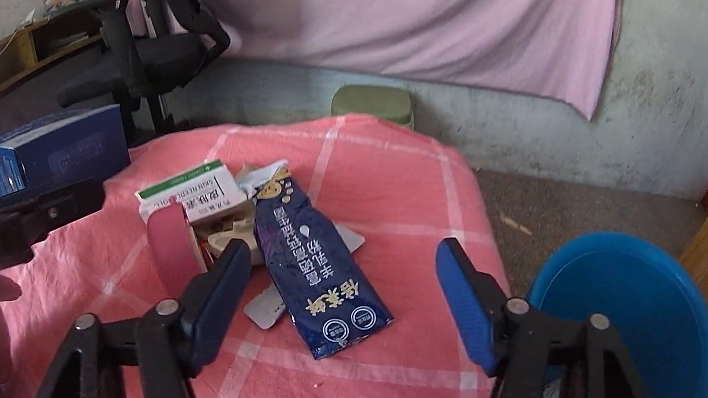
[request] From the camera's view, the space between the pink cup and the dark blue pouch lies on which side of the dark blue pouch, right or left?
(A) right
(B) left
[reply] B
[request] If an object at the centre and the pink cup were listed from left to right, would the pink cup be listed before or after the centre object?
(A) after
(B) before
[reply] B
